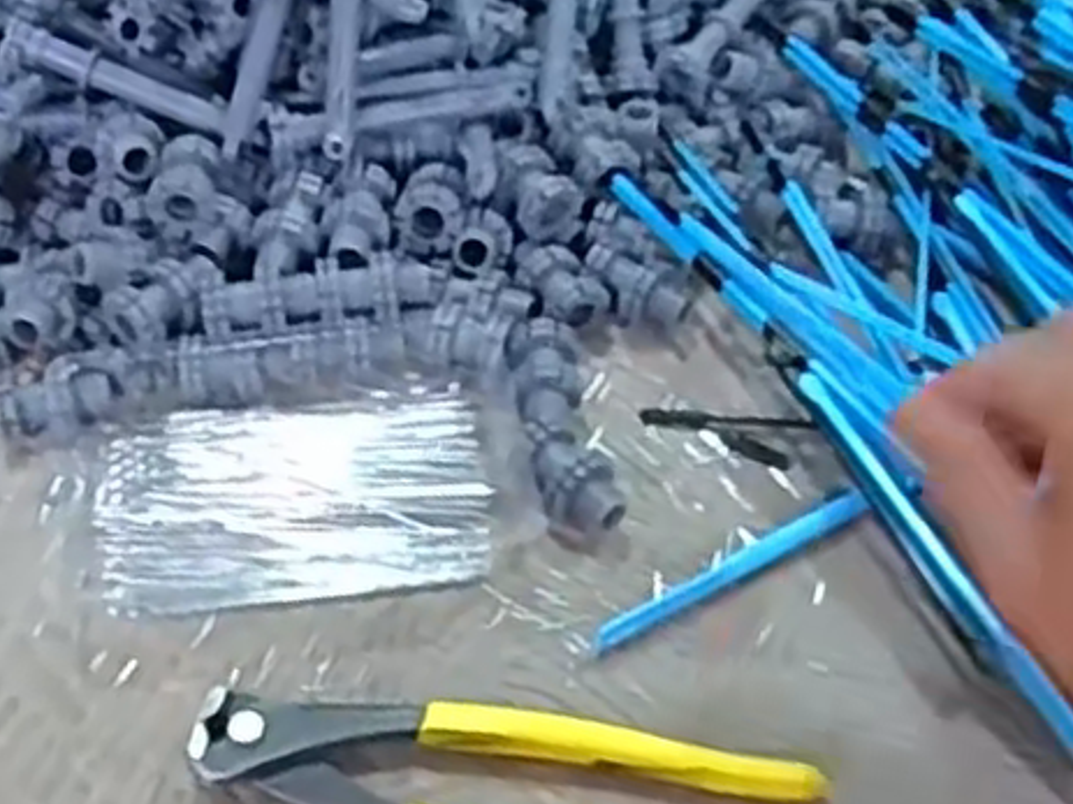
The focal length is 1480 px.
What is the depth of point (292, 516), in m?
0.47
